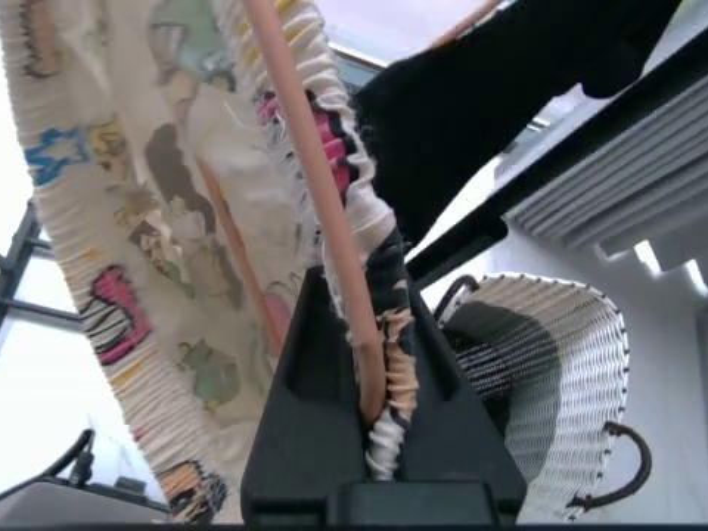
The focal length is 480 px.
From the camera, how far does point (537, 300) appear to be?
927mm

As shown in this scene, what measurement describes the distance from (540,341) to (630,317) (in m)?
0.631

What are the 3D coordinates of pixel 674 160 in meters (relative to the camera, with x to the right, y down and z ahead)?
(0.685, -0.227, 1.076)

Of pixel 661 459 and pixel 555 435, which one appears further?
pixel 661 459

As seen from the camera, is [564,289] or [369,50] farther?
[369,50]

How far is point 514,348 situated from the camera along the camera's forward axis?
3.522ft

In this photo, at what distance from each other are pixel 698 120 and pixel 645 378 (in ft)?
2.541

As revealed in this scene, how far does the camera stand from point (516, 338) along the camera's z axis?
1.053 m

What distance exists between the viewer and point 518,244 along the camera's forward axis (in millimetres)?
1435

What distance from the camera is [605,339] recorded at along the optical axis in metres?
0.890

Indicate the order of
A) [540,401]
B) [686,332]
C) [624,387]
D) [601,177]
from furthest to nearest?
1. [686,332]
2. [601,177]
3. [540,401]
4. [624,387]

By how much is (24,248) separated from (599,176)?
1.360 metres

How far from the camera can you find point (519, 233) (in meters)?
1.446

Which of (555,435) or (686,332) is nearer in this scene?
(555,435)

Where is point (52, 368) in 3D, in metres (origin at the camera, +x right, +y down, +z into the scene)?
(-0.650, 0.221, 0.965)

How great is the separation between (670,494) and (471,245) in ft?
4.097

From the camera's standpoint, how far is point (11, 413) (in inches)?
35.84

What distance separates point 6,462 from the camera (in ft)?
2.887

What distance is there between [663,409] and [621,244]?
1.571 feet

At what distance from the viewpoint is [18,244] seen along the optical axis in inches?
39.68

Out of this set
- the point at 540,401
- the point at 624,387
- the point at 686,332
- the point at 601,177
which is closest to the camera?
the point at 624,387

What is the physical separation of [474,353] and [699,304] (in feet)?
3.027

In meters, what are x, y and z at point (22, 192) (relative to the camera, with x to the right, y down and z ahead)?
(-0.782, -0.173, 1.050)
